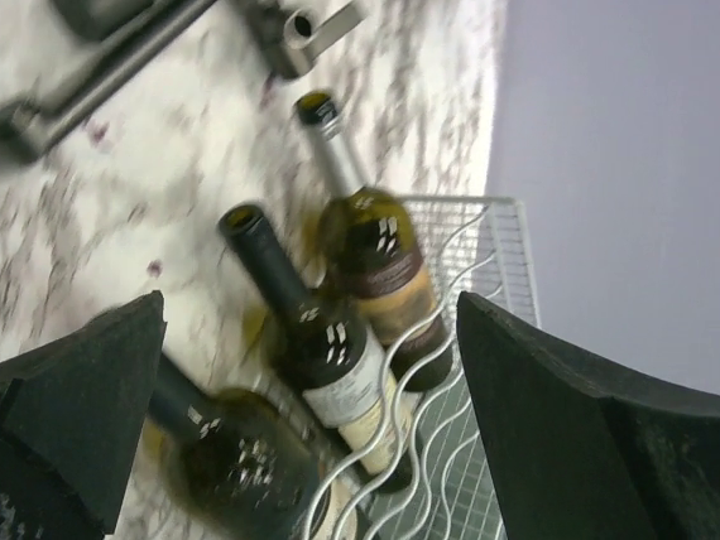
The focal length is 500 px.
How far does the dark green wine bottle located at (244, 473) sit from the gripper fingertips (millimeters)? Digits only. 154
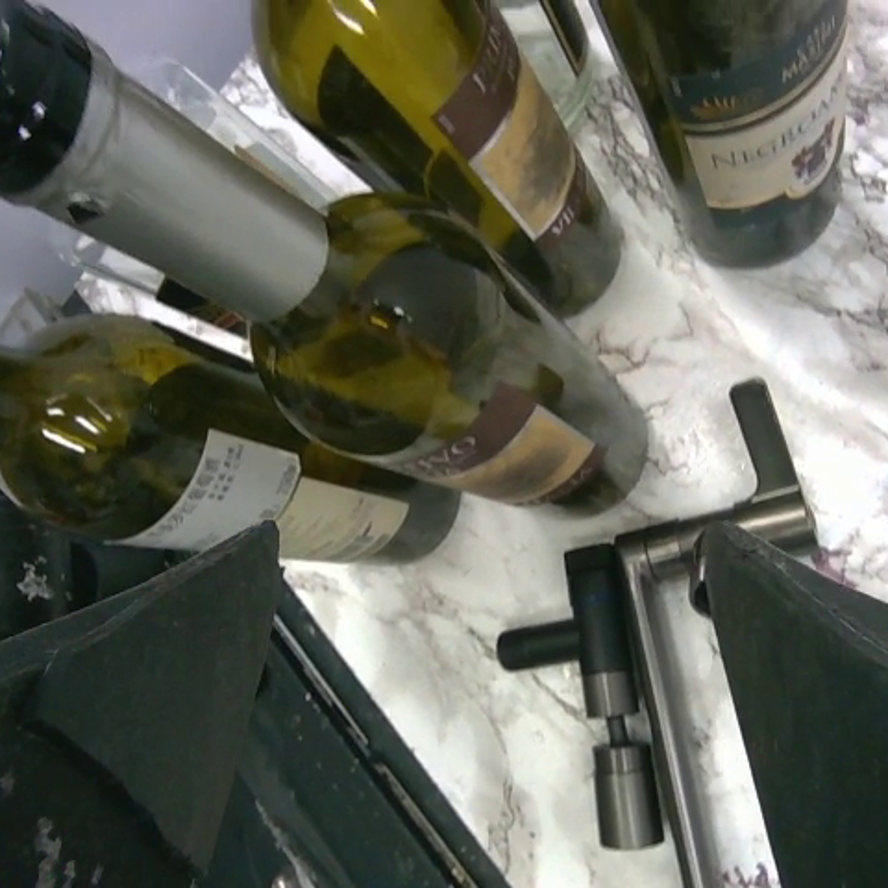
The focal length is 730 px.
How far does the olive-green wine bottle located at (135, 443) sit from the gripper fingertips (millimeters)? Digits only. 126
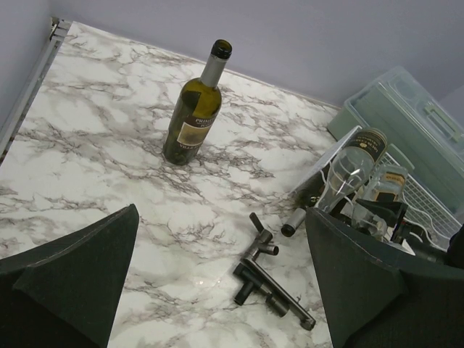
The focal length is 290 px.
How far does the wine bottle located at (197, 108) sit from the gripper fingertips (millimeters)? Digits only. 361
